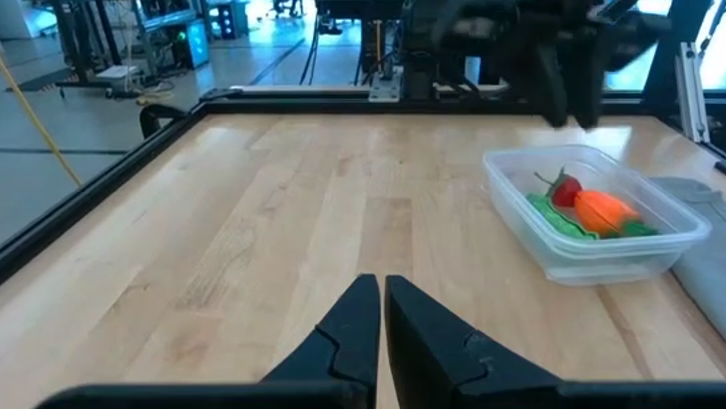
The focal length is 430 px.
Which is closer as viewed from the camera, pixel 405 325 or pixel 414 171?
pixel 405 325

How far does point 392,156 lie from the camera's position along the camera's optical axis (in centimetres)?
56.8

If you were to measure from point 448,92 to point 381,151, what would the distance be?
0.24m

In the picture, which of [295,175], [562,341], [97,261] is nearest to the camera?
[562,341]

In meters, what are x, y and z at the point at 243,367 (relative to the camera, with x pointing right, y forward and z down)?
(-0.079, 0.274, 0.106)

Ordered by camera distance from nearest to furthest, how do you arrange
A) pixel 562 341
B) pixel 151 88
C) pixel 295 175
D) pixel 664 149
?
pixel 562 341, pixel 295 175, pixel 664 149, pixel 151 88

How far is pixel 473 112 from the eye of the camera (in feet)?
2.33

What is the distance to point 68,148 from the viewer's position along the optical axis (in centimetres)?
284.7

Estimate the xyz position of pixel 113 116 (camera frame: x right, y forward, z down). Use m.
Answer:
(-2.007, 3.393, -0.707)

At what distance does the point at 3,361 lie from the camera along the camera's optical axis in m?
0.28

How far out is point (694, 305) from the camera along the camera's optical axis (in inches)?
12.61

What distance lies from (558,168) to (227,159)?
39.9 cm

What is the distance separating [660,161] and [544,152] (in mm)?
210

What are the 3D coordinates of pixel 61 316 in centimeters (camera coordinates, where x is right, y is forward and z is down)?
(-23.1, 31.5, 8.6)

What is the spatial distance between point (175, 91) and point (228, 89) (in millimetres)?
3263

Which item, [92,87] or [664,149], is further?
[92,87]

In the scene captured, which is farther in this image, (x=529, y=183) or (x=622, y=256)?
(x=529, y=183)

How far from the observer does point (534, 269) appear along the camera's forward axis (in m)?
0.36

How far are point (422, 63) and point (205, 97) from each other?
0.38 meters

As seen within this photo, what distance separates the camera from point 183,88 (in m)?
3.69

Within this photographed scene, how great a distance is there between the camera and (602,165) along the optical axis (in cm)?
43.1

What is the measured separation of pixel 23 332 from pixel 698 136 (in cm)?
78.0

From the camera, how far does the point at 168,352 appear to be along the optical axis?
28.4cm
